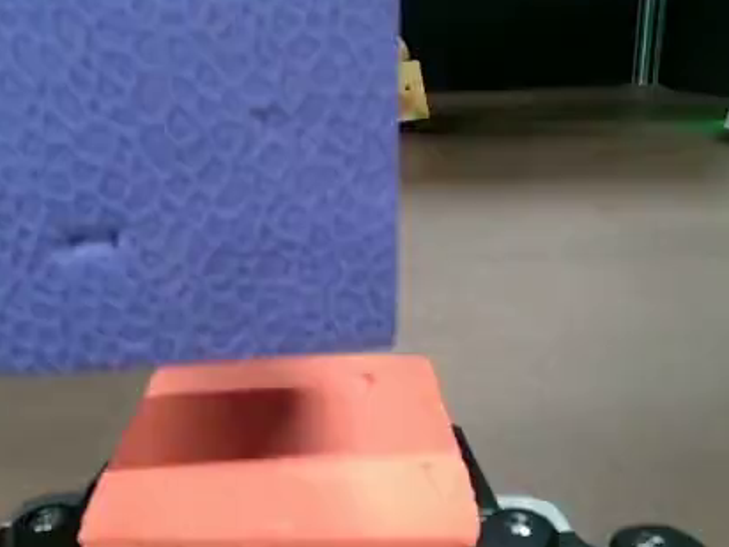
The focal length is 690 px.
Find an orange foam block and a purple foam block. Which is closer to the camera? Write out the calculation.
Orange foam block: pixel (282, 500), depth ≈ 9.7 cm
Purple foam block: pixel (170, 80), depth ≈ 7.5 cm
Depths: 7.5 < 9.7
Closer: purple foam block
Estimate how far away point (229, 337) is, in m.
0.083
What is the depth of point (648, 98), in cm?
113.5
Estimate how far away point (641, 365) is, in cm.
27.2
